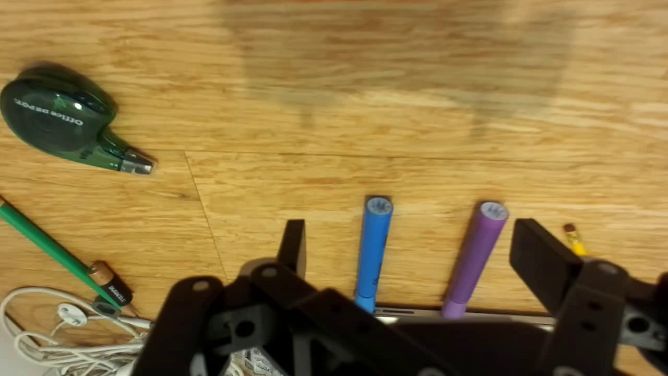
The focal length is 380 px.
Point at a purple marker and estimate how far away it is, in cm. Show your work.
Position in the image: (476, 259)
Opposite edges: (462, 255), (484, 266)
Size in pixels = sqrt((484 - 462)**2 + (266 - 255)**2) = 25 px
Actual size ~ 1.6 cm
Depth = focal length * actual size / size in pixels = 380 * 1.6 / 25 = 24.3 cm
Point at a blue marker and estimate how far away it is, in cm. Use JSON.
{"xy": [373, 250], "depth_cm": 26.1}
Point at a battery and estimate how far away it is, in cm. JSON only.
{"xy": [110, 284], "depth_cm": 33.4}
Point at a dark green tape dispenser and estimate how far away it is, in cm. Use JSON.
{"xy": [55, 115], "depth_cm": 21.1}
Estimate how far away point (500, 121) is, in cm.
20.9
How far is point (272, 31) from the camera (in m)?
0.19
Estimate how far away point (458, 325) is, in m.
0.10
